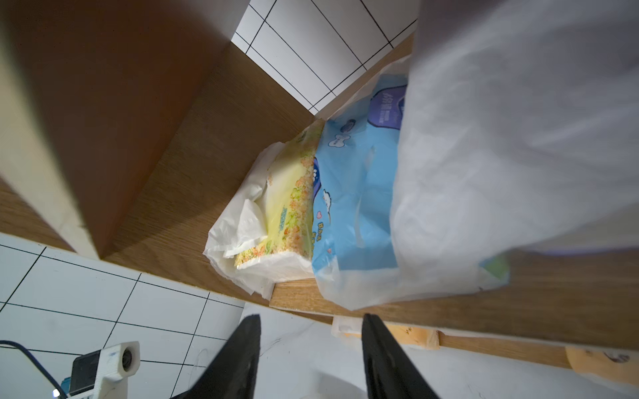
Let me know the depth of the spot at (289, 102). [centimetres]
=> approximately 31.2 cm
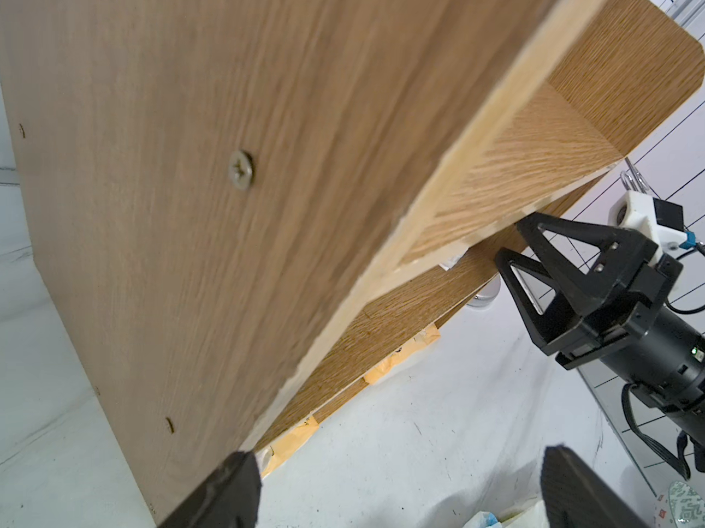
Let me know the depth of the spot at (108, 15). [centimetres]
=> approximately 11.4 cm
